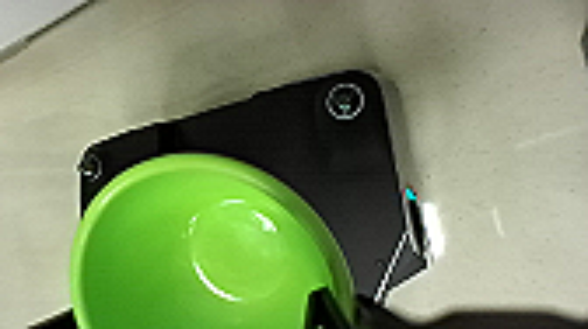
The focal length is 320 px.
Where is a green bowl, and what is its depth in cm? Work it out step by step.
Location: (208, 253)
Opposite edges: (75, 241), (330, 241)
Size in the image = 330 - 75 = 255 px
True size ≈ 12.9 cm
Distance from the camera = focal length · true size / size in the image = 320 · 12.9 / 255 = 16.2 cm
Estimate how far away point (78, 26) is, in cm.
107.8
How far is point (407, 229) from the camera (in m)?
0.422
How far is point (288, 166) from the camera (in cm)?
49.0
